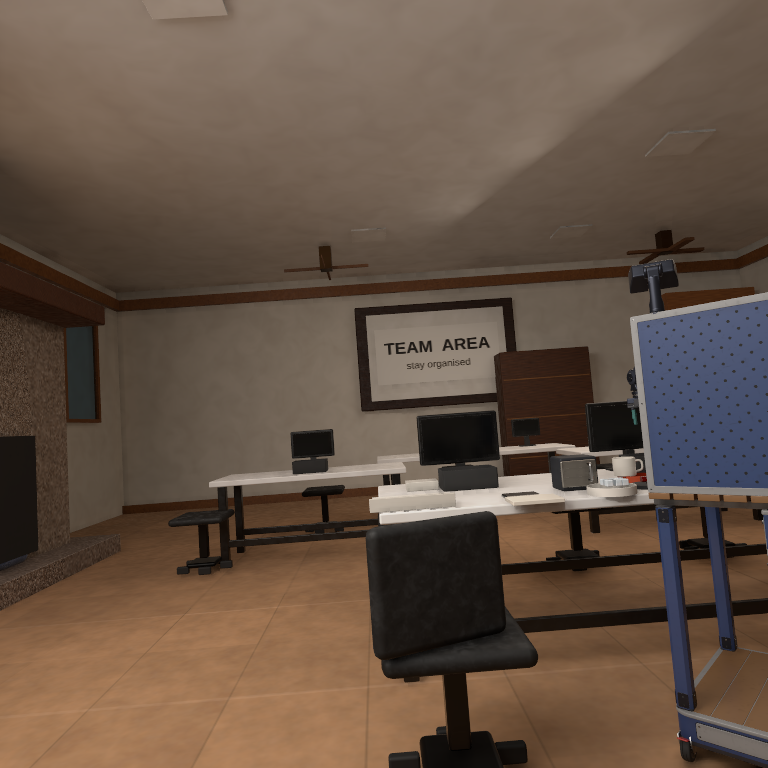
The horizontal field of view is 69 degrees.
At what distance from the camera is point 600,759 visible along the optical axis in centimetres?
179.0

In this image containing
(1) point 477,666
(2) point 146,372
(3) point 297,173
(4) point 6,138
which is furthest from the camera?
(2) point 146,372

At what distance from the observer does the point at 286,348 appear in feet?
29.975

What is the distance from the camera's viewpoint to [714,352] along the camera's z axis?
66.29 inches

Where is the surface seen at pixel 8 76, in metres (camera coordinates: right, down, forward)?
(-2.491, -2.039, 3.688)

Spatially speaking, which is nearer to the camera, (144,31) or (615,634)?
(615,634)

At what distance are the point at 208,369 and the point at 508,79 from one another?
6569 millimetres

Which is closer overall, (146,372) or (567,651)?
(567,651)

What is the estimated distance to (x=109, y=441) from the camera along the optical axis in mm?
8579

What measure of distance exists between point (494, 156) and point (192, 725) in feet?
16.595

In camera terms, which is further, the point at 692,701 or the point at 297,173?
the point at 297,173

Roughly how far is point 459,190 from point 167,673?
17.115ft

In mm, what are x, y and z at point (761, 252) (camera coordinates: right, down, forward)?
(5900, -2055, 8690)

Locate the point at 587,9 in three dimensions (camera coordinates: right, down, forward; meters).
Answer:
(1.267, -2.331, 3.461)

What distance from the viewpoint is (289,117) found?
4.412m

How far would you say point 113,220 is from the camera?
6.191 meters

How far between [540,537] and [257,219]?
15.145ft

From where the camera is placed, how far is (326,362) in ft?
29.952

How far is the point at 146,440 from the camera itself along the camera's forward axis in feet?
29.503

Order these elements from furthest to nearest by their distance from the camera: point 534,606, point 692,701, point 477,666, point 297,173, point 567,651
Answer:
1. point 297,173
2. point 534,606
3. point 567,651
4. point 692,701
5. point 477,666

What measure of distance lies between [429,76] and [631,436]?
9.426ft

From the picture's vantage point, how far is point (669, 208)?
23.309 feet

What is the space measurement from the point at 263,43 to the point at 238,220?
305.8 cm
